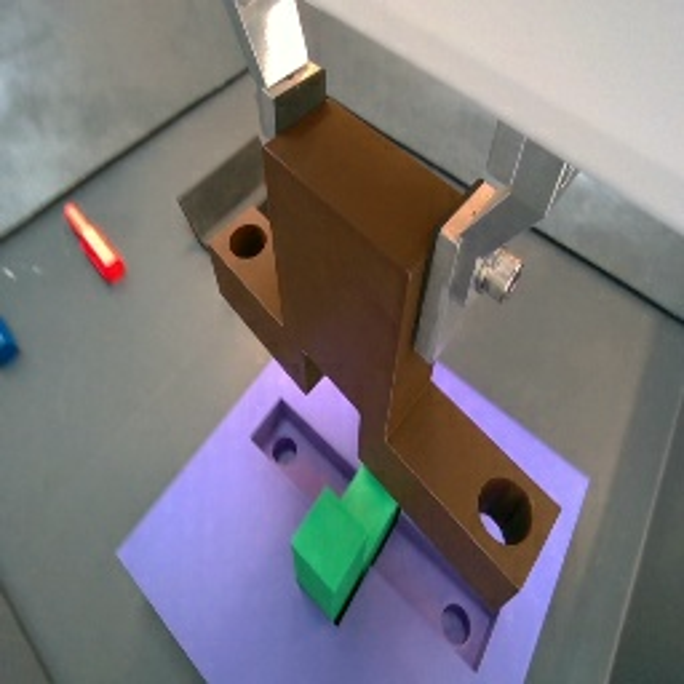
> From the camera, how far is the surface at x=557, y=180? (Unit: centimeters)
8.7 cm
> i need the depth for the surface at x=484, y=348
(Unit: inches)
16.2 in
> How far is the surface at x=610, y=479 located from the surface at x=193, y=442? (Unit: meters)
0.356 m
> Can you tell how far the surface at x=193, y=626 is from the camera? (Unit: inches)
9.8 in
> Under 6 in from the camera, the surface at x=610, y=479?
no
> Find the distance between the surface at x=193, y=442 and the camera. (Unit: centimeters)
36.2 cm
